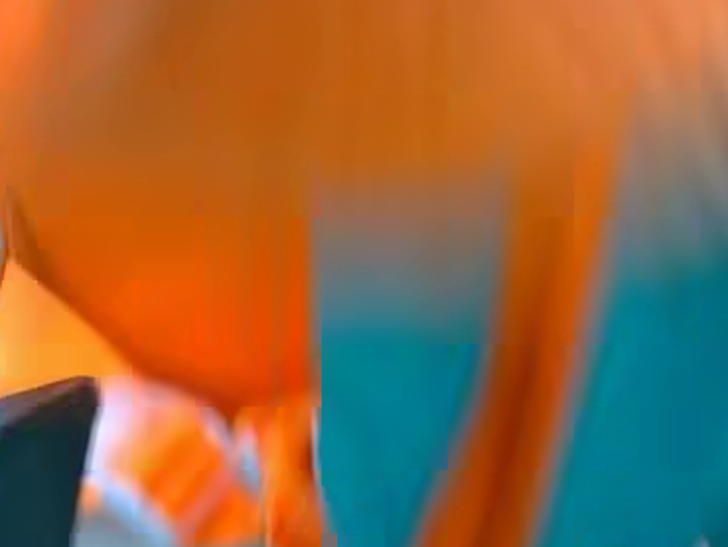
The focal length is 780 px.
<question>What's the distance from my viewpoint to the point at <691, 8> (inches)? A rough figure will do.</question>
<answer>4 inches</answer>
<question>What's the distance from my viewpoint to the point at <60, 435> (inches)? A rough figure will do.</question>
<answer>3 inches</answer>
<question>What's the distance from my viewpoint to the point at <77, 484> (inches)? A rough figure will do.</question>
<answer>4 inches</answer>
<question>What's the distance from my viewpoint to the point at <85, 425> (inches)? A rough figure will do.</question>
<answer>3 inches</answer>
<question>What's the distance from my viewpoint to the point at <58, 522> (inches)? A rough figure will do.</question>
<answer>3 inches</answer>
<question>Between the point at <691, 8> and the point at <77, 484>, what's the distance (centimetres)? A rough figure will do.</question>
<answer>9 centimetres</answer>
